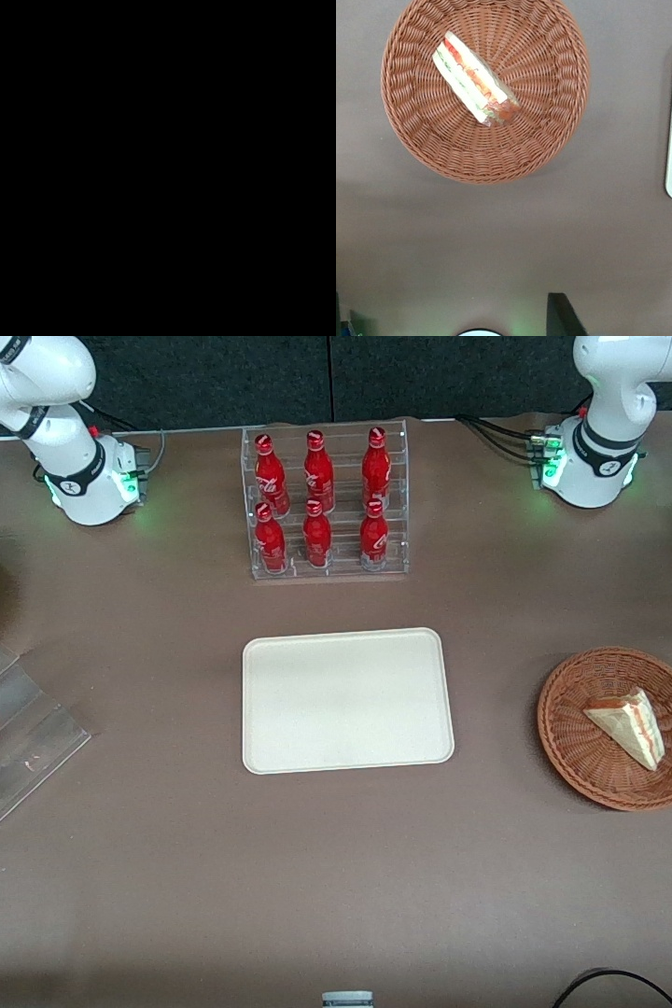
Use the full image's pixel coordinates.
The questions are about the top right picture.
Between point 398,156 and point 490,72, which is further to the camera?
point 398,156

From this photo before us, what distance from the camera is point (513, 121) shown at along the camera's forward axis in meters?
0.562

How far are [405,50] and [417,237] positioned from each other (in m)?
0.326

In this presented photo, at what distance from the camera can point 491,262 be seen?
2.167 feet

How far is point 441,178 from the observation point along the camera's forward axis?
1.974 ft

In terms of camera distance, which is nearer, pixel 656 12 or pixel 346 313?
pixel 656 12

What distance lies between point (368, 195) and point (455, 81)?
0.904 ft

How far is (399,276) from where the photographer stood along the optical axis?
663 mm

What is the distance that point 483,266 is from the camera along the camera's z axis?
0.663 meters

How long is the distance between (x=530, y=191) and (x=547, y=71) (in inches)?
7.92

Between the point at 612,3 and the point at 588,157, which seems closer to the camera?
the point at 612,3

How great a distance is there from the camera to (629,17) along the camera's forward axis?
1.758ft

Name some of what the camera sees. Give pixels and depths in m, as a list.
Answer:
- sandwich (475,80): 0.454 m
- reddish-brown wicker basket (417,121): 0.545 m

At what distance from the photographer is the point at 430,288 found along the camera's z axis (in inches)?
26.54

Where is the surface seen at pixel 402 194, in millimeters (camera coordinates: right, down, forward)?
(-180, 47, 608)

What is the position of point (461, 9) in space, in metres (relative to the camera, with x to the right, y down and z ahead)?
(-0.062, -0.225, 0.508)

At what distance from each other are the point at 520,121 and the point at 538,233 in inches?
8.34

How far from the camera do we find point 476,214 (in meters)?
0.627
